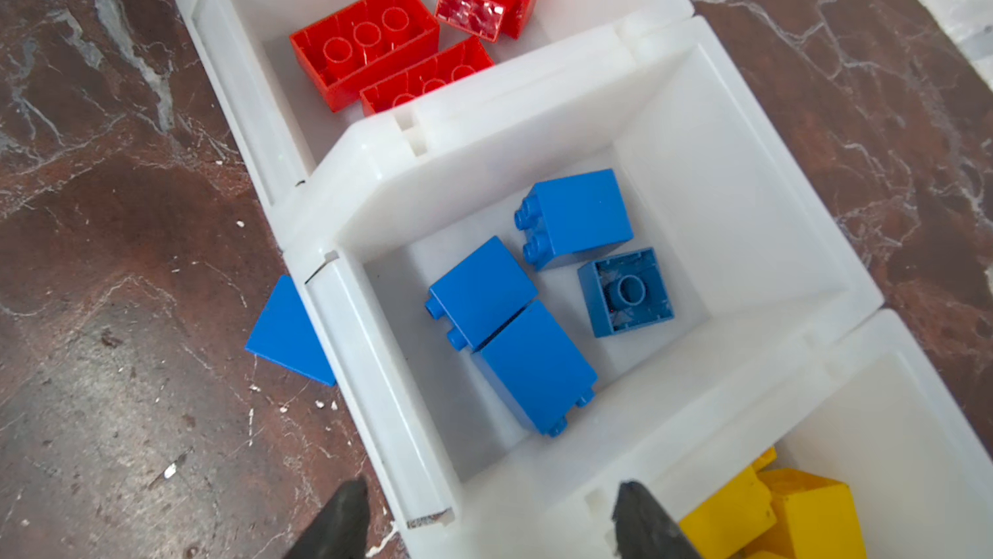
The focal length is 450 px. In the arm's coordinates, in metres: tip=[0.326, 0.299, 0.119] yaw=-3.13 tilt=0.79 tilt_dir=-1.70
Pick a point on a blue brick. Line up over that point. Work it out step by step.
Blue brick: pixel (539, 374)
Spot straight below the gripper: (452, 460)
Error right in the image: about 0.034 m
Error up in the image: about 0.028 m
Image right, in the arm's axes = (cos(yaw), sin(yaw)) = (cos(-3.13), sin(-3.13)) = (-1.000, -0.012)
Image up, in the arm's axes = (-sin(yaw), cos(yaw)) = (0.012, -1.000)
Move = error right * image right + error up * image up = 0.034 * (-1.000, -0.012) + 0.028 * (0.012, -1.000) = (-0.034, -0.028) m
Target = tip + move = (0.326, 0.299) + (-0.034, -0.028) = (0.292, 0.271) m
Distance to move = sqrt((-0.034)^2 + (-0.028)^2) = 0.044 m
Lined up already (within 0.02 m)? 0.044 >= 0.02, so no
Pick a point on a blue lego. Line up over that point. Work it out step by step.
Blue lego: pixel (486, 289)
Spot straight below the gripper: (452, 460)
Error right in the image: about 0.016 m
Error up in the image: about 0.062 m
Image right, in the arm's axes = (cos(yaw), sin(yaw)) = (cos(-3.13), sin(-3.13)) = (-1.000, -0.012)
Image up, in the arm's axes = (-sin(yaw), cos(yaw)) = (0.012, -1.000)
Move = error right * image right + error up * image up = 0.016 * (-1.000, -0.012) + 0.062 * (0.012, -1.000) = (-0.015, -0.062) m
Target = tip + move = (0.326, 0.299) + (-0.015, -0.062) = (0.311, 0.237) m
Distance to move = sqrt((-0.015)^2 + (-0.062)^2) = 0.064 m
Lined up already (within 0.02 m)? 0.064 >= 0.02, so no
